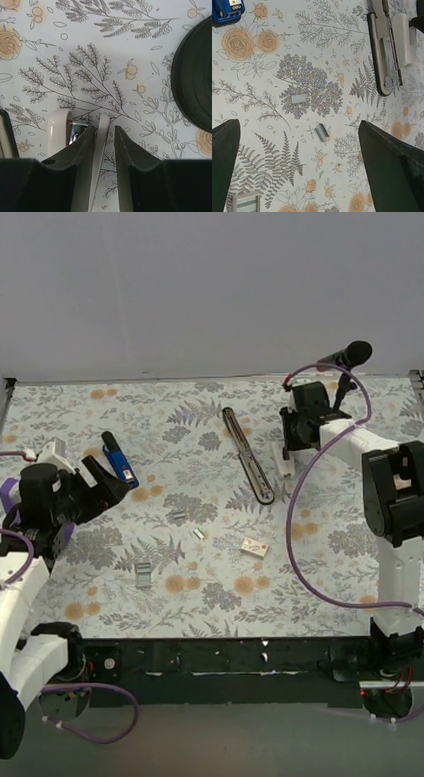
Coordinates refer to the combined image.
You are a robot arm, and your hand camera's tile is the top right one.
In three-dimensional space, how far apart are the cloth at (274, 186) and pixel (334, 104)?
Options: 97 millimeters | 154 millimeters
154 millimeters
What depth would a depth sensor at the camera report for pixel (366, 90)?
Options: 618 millimeters | 441 millimeters
441 millimeters
Find the depth of the cloth at (274, 186).
Options: 173 millimeters | 315 millimeters | 573 millimeters
315 millimeters
